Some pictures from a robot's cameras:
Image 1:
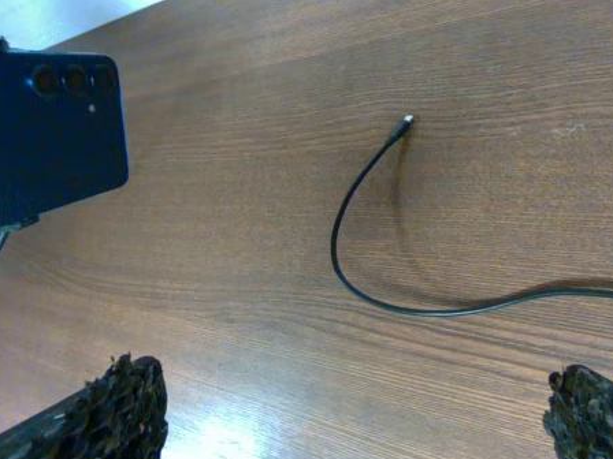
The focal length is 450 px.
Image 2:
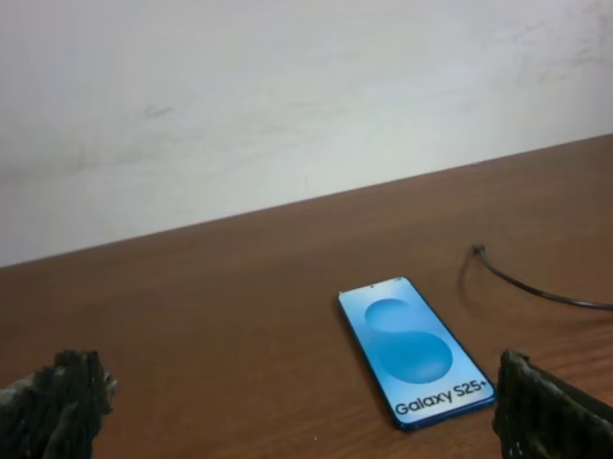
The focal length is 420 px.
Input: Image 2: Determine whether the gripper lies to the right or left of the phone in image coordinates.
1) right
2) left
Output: 2) left
